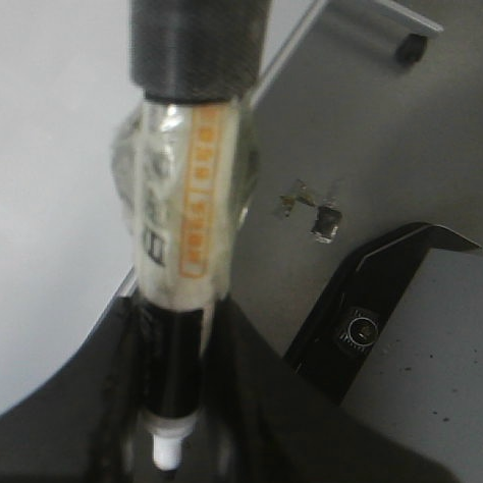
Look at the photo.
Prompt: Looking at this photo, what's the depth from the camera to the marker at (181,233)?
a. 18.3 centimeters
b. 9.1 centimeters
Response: b

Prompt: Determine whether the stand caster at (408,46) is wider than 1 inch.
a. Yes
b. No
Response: a

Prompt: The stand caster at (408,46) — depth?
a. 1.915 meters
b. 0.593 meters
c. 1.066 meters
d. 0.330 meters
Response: c

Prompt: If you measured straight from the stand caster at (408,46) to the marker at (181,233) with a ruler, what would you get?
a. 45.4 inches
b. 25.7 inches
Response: a

